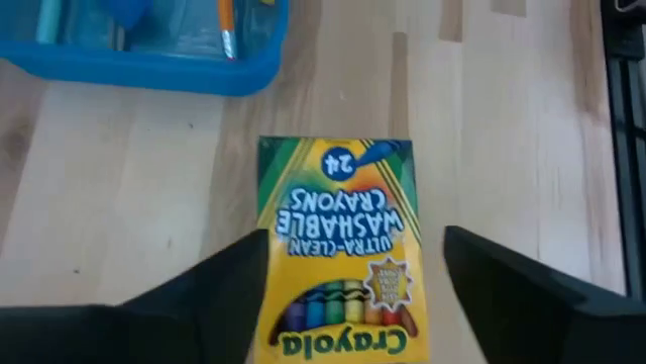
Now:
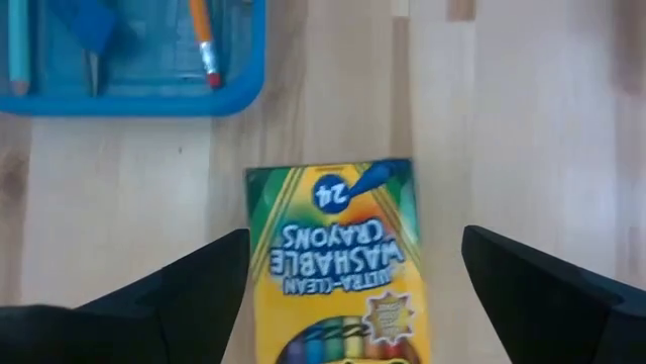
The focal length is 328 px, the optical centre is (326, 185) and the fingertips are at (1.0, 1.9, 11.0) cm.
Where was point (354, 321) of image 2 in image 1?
[355, 284]
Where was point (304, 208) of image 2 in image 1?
[313, 174]
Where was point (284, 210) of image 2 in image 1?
[293, 175]
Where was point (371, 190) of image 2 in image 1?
[376, 163]
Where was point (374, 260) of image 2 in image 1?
[377, 227]
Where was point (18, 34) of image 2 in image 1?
[51, 2]
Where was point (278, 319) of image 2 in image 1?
[281, 278]
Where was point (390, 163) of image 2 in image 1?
[392, 142]
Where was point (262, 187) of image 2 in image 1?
[274, 153]
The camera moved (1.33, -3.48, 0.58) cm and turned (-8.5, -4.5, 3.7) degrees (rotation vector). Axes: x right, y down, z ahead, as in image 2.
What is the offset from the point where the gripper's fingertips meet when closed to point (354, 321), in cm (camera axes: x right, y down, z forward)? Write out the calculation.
In image 1: (355, 284)
Lens distortion: small
Without the rotation = (355, 284) rotated by (8.5, 4.5, -3.7) degrees = (385, 231)
Shift in y = 231 − 321 = -90 px
Pixels from centre = 231 − 185 = 46 px
Depth = (focal length × move down − pixels from centre × move ahead) / shift = (328 × (-3.48) − 46 × 0.58) / (-90) = (-1141.44 − 26.68) / (-90) = -1168.12 / (-90) = 13.0 cm
Right of the camera = (x − centre x) × depth / focal length = (354 − 326) × 13.0 / 328 = 1.1 cm
Down from the camera = (y − centre y) × depth / focal length = (321 − 185) × 13.0 / 328 = 5.4 cm
Offset = (right, down, depth) − fingertips = (1.1, 5.4, 13.0) − (1.0, 1.9, 11.0) = (0.1, 3.5, 2.0) cm
Would the fingertips close on that exact spot? no
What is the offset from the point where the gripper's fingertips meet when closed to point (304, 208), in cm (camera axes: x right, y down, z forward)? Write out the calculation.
In image 1: (313, 174)
Lens distortion: small
Without the rotation = (313, 174) rotated by (8.5, 4.5, -3.7) degrees = (337, 125)
Shift in y = 125 − 208 = -83 px
Pixels from centre = 125 − 185 = -60 px
Depth = (focal length × move down − pixels from centre × move ahead) / shift = (328 × (-3.48) − (-60) × 0.58) / (-83) = (-1141.44 − (-34.8)) / (-83) = -1106.64 / (-83) = 13.3 cm
Right of the camera = (x − centre x) × depth / focal length = (304 − 326) × 13.3 / 328 = -0.9 cm
Down from the camera = (y − centre y) × depth / focal length = (208 − 185) × 13.3 / 328 = 0.9 cm
Offset = (right, down, depth) − fingertips = (-0.9, 0.9, 13.3) − (1.0, 1.9, 11.0) = (-1.9, -1.0, 2.3) cm
Would the fingertips close on that exact spot? no
